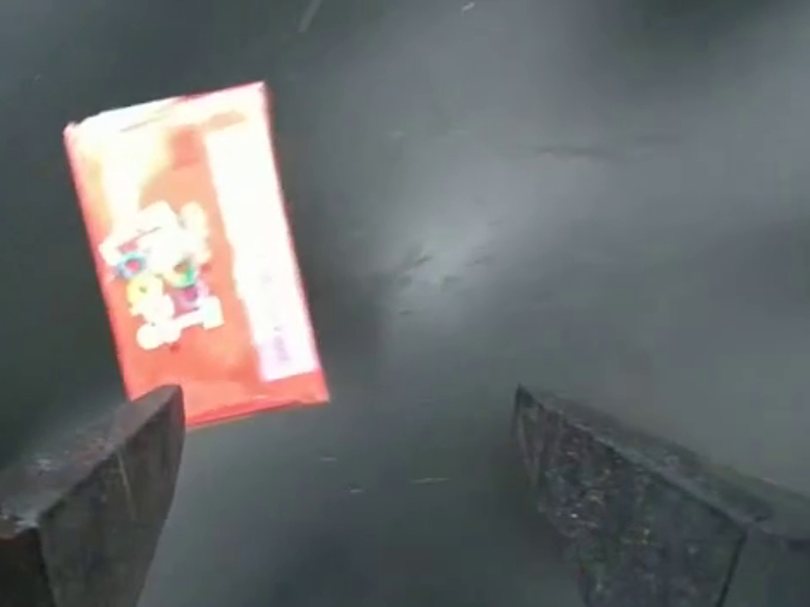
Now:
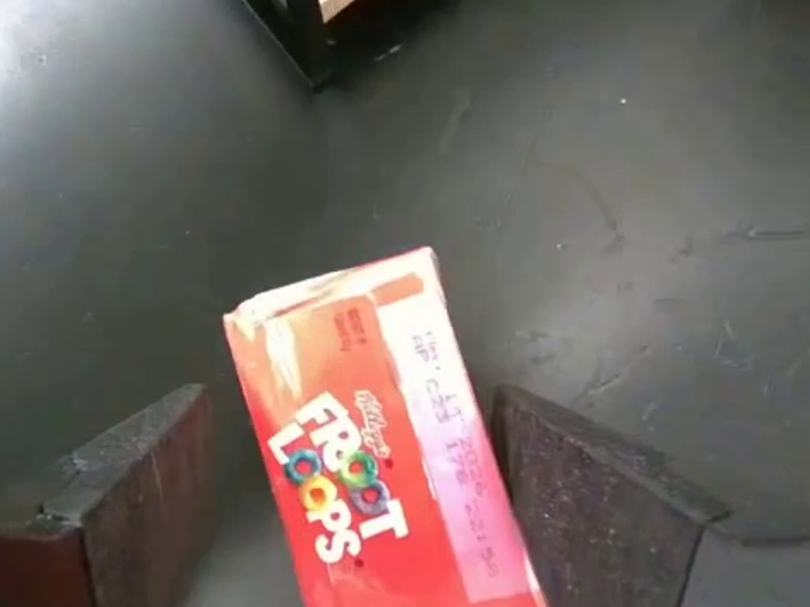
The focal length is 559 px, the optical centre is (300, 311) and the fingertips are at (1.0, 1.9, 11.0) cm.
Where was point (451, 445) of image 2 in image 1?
[262, 256]
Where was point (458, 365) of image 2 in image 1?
[275, 190]
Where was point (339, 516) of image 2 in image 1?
[160, 310]
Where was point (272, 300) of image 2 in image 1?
[114, 118]
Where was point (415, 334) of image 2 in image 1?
[240, 164]
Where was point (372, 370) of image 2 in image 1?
[199, 187]
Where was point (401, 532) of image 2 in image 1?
[212, 324]
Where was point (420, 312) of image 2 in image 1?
[245, 145]
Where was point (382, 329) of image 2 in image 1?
[210, 153]
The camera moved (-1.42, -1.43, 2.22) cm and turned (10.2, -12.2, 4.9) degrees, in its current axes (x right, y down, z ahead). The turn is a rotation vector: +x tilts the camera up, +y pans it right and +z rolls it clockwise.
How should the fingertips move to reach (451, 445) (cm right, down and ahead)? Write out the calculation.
Match in image 1: (262, 256)
Lens distortion: small
Without the rotation = (262, 256) rotated by (-10.2, 12.2, -4.9) degrees = (381, 354)
Parallax in y = 354 − 445 = -91 px
Pixels from centre = 354 − 311 = 43 px
Depth = (focal length × move down − pixels from centre × move ahead) / parallax = (559 × (-1.43) − 43 × 2.22) / (-91) = (-799.37 − 95.46) / (-91) = -894.83 / (-91) = 9.8 cm
Right of the camera = (x − centre x) × depth / focal length = (451 − 300) × 9.8 / 559 = 2.6 cm
Down from the camera = (y − centre y) × depth / focal length = (445 − 311) × 9.8 / 559 = 2.3 cm
From the fingertips = (right, down, depth) − fingertips = (2.6, 2.3, 9.8) − (1.0, 1.9, 11.0) = (1.6, 0.4, -1.2) cm
Between the fingers? yes
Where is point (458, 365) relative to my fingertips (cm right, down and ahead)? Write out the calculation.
Match in image 1: (275, 190)
Lens distortion: small
Without the rotation = (275, 190) rotated by (-10.2, 12.2, -4.9) degrees = (388, 288)
Parallax in y = 288 − 365 = -77 px
Pixels from centre = 288 − 311 = -23 px
Depth = (focal length × move down − pixels from centre × move ahead) / parallax = (559 × (-1.43) − (-23) × 2.22) / (-77) = (-799.37 − (-51.06)) / (-77) = -748.31 / (-77) = 9.7 cm
Right of the camera = (x − centre x) × depth / focal length = (458 − 300) × 9.7 / 559 = 2.7 cm
Down from the camera = (y − centre y) × depth / focal length = (365 − 311) × 9.7 / 559 = 0.9 cm
From the fingertips = (right, down, depth) − fingertips = (2.7, 0.9, 9.7) − (1.0, 1.9, 11.0) = (1.7, -1.0, -1.3) cm
Between the fingers? maybe
